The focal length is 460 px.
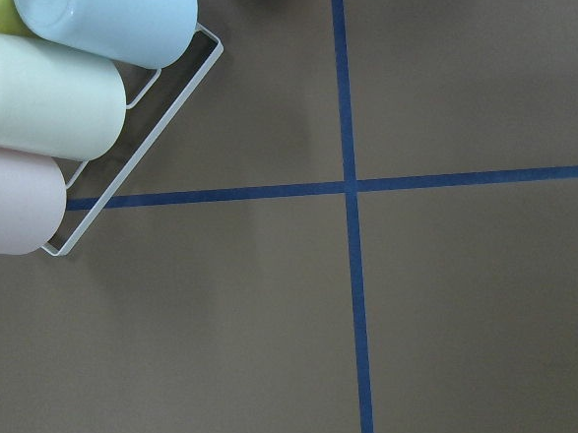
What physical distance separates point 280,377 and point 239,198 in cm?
15.0

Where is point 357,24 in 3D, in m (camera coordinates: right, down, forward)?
(0.057, -0.161, 0.381)

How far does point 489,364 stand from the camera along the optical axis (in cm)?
36.5

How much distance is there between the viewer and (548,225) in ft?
1.20

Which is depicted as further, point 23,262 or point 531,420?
point 23,262

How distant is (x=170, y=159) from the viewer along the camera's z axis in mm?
385

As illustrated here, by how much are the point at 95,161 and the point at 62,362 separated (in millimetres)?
171

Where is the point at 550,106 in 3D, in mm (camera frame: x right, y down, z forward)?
(212, -89, 370)

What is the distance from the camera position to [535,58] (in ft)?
1.22

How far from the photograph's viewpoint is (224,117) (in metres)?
0.38

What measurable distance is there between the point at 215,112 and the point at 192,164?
0.157ft

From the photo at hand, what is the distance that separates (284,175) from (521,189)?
0.19 meters

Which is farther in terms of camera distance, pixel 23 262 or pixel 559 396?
pixel 23 262

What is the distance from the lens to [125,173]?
38.3 cm

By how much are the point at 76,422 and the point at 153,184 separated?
0.21 m

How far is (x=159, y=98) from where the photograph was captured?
385 millimetres

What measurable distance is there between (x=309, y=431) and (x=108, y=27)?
1.066 ft

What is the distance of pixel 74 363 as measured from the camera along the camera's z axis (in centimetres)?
38.3

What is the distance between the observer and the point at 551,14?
0.37 metres

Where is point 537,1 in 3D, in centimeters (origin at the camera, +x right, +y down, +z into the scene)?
(20.4, -17.7, 37.4)
